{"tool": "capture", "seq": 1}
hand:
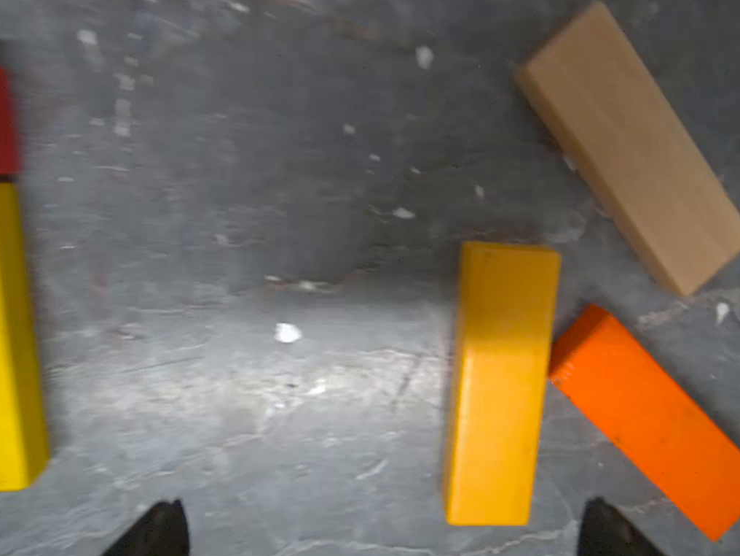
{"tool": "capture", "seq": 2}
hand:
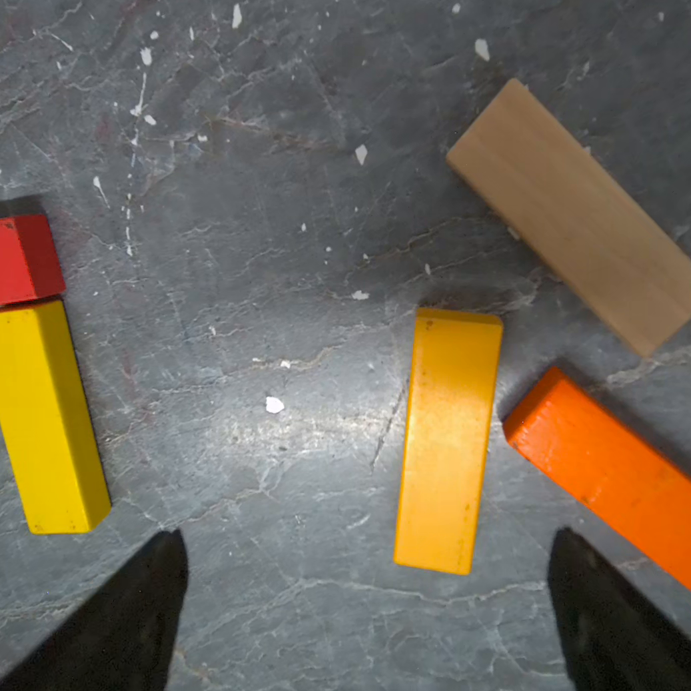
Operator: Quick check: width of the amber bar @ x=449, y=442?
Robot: 2.9 cm
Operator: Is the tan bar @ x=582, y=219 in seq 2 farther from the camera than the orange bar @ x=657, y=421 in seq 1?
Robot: no
